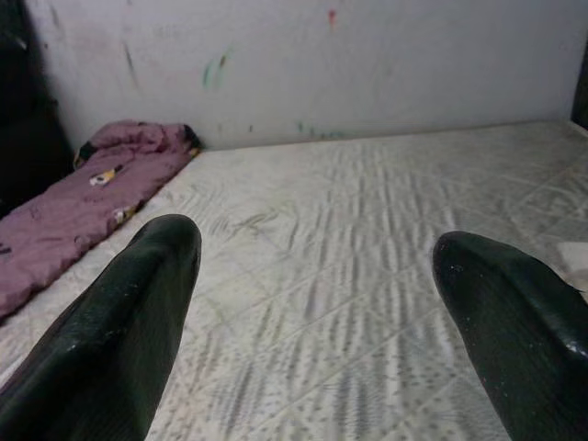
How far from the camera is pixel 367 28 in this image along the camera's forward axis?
3.669ft

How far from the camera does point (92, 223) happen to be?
3.184ft

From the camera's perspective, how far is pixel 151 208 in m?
1.06

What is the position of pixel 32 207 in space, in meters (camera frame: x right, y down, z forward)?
(-0.804, -0.044, 1.143)

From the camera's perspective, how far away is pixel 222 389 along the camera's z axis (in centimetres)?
51.3

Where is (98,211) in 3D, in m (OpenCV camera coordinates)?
(-0.543, -0.027, 1.030)

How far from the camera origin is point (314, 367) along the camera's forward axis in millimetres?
521

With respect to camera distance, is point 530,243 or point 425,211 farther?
point 425,211

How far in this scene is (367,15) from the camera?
1102 mm

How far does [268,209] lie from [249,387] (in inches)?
19.62

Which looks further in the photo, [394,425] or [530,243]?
[530,243]

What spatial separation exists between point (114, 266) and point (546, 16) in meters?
1.30

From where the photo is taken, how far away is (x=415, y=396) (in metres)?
0.46

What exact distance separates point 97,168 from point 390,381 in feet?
4.06

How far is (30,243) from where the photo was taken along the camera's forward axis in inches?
37.00

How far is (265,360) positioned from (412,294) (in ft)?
0.84

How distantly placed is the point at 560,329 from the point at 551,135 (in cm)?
121.3

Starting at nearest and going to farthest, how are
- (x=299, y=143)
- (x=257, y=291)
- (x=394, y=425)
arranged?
(x=394, y=425) < (x=257, y=291) < (x=299, y=143)

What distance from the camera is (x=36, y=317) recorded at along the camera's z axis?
72.6 cm

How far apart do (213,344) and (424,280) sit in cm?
36.4

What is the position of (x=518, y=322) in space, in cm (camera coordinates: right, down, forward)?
(4.1, 1.9, 7.0)

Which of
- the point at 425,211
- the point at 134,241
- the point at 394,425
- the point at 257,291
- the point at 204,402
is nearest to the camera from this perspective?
the point at 134,241

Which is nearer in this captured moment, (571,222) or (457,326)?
(457,326)
